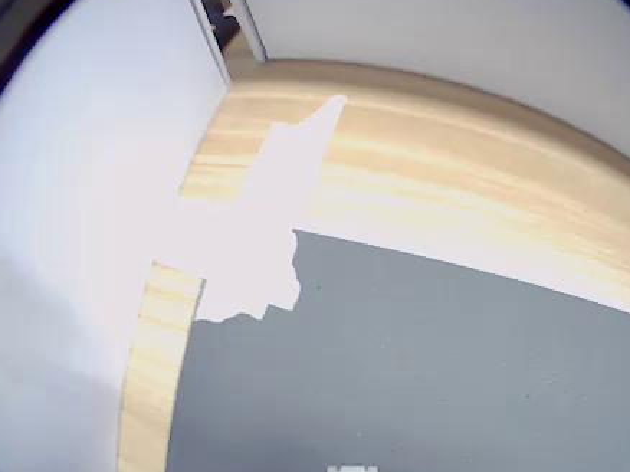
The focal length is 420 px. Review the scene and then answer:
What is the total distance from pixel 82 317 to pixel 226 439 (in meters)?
0.081

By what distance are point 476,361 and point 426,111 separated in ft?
0.393

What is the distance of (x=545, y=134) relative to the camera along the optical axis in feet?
0.563

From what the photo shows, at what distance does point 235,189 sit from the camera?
18.7cm

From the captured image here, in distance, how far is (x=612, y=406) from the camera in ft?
0.388

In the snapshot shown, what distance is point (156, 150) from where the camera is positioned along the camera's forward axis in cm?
16.6

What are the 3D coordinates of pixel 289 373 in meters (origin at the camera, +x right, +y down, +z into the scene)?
(-0.010, 0.053, 0.153)

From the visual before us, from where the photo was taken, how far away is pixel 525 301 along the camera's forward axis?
5.73 inches

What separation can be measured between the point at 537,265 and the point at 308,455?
0.402 ft

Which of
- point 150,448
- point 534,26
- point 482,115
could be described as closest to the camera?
point 534,26

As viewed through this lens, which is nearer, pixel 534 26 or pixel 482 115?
pixel 534 26

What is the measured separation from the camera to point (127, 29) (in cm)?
10.8

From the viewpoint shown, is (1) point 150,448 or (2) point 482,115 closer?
(1) point 150,448

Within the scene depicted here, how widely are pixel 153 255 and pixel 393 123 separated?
5.15 inches

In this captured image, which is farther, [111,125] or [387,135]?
[387,135]

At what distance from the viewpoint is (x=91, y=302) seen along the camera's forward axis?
0.455 ft

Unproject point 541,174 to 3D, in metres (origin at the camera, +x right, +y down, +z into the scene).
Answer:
(0.106, -0.034, 0.164)

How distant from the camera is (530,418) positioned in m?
0.128

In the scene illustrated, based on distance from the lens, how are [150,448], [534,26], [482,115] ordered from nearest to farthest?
[534,26], [150,448], [482,115]

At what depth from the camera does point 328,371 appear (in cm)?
15.0

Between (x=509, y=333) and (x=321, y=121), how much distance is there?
0.425ft

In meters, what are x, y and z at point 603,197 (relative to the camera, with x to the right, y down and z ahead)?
(0.144, -0.027, 0.154)

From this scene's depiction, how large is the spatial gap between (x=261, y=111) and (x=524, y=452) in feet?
0.674
